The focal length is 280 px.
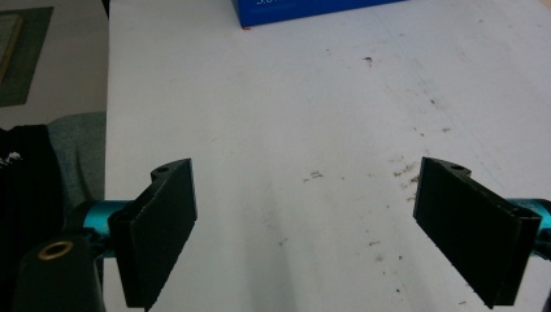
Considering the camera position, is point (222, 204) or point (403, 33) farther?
point (403, 33)

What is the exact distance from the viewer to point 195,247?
199mm

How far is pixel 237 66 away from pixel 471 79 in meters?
0.23

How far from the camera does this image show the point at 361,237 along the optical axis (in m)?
0.20

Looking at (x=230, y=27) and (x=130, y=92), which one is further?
(x=230, y=27)

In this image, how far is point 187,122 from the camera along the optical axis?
250 millimetres

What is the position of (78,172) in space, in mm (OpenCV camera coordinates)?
(-234, 19, 335)

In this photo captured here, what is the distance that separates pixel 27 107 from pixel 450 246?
1419 millimetres

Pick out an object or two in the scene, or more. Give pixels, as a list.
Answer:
- blue box (306,12)

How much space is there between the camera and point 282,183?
0.22 metres

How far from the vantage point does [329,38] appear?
0.994 feet

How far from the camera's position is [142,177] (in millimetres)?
225

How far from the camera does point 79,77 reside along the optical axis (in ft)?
3.74

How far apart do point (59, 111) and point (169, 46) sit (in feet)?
3.43

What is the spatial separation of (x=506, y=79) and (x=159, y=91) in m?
0.34

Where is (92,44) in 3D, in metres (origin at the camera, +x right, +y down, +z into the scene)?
(-0.799, -0.492, 1.232)

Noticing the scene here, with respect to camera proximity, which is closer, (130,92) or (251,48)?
(130,92)

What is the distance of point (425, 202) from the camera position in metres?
0.10
